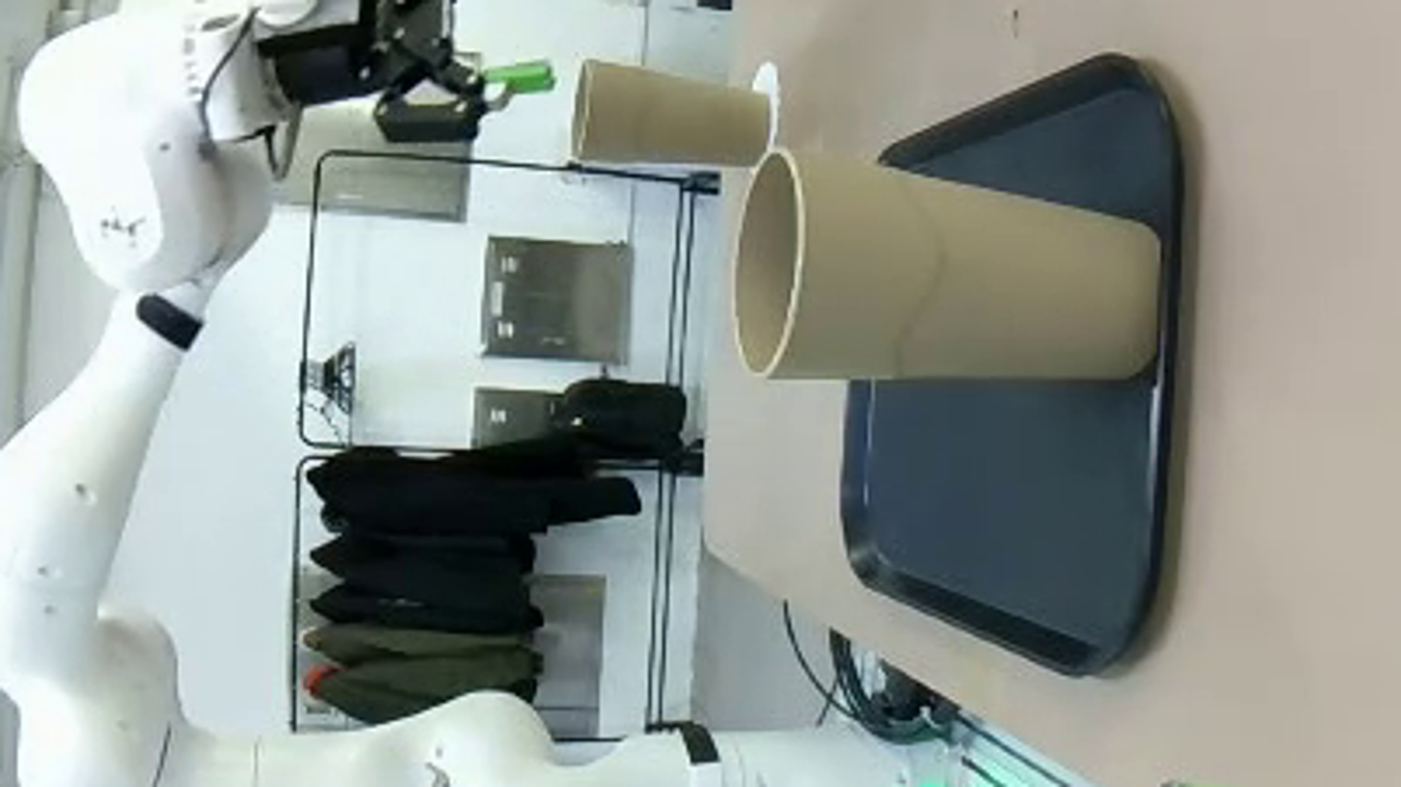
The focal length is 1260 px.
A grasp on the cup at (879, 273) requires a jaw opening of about 3 inches.
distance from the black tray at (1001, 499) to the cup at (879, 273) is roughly 8 inches
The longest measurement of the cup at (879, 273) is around 7 inches.
